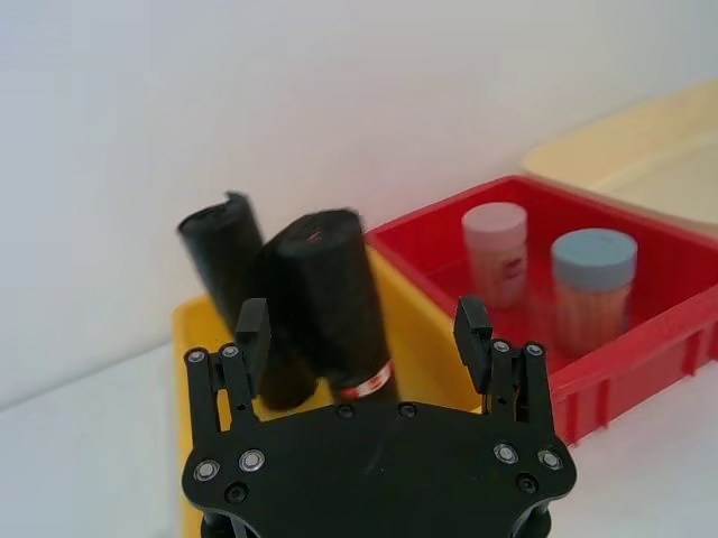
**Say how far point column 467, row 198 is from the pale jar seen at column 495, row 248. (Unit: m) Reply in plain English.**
The Euclidean distance from point column 467, row 198 to the pale jar seen at column 495, row 248 measures 0.122 meters.

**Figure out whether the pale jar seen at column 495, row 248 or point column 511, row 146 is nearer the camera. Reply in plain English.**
Of the pale jar seen at column 495, row 248 and point column 511, row 146, the one nearer the lens is the pale jar seen at column 495, row 248.

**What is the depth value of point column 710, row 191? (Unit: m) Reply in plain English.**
Point column 710, row 191 sits 0.543 meters from the camera.

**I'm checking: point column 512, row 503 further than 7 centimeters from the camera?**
Yes.

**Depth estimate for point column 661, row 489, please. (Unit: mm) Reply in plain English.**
Relative to the camera, point column 661, row 489 sits at a depth of 265 millimeters.

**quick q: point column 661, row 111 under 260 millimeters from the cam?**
No.

